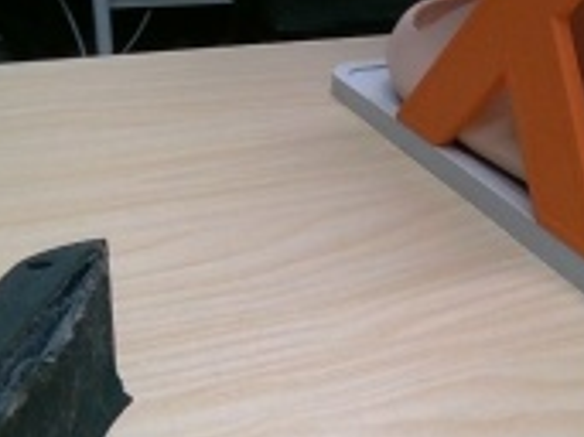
Query: Please compare point <251, 326> and point <425, 39> and say which is nearer to the camera. Reply in plain English.
Result: Of point <251, 326> and point <425, 39>, nearest the camera position is point <251, 326>.
Query: Please compare point <138, 8> and point <206, 332> and say which is nearer to the camera. Reply in plain English.
Result: Of point <138, 8> and point <206, 332>, nearest the camera position is point <206, 332>.
Query: Please compare point <5, 59> and point <52, 124> and say which is nearer to the camera. Reply in plain English.
Result: Of point <5, 59> and point <52, 124>, nearest the camera position is point <52, 124>.
Query: distance from camera to point <548, 46> (metres)? Reply in plain English.
Result: The depth of point <548, 46> is 0.265 m.
Query: Roughly how far is point <52, 124> from point <425, 39> in the actual scene (metres)? Reply in plain English.
Result: The distance separating point <52, 124> and point <425, 39> is roughly 0.193 m.
Query: What's the spatial distance between point <251, 326> and point <548, 46> (metres)? Reply in plain English.
Result: As the crow flies, point <251, 326> to point <548, 46> is 0.144 m.
